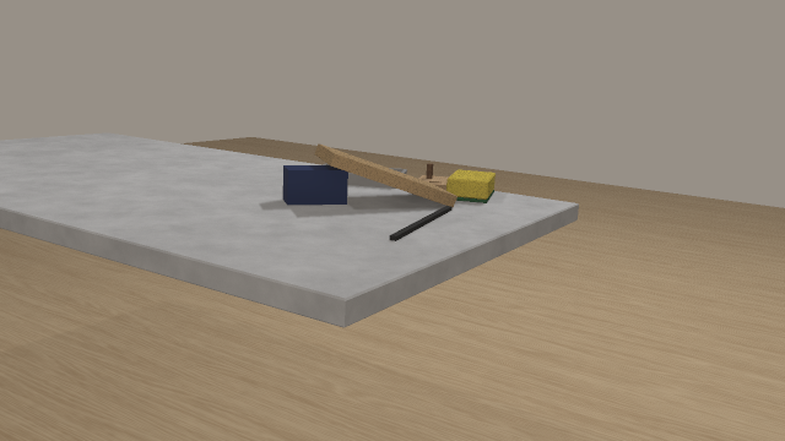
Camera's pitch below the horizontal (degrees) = 13
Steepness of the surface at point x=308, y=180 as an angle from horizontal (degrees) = 90
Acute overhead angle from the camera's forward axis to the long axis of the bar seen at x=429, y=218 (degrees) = 22
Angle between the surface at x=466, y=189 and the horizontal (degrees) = 90
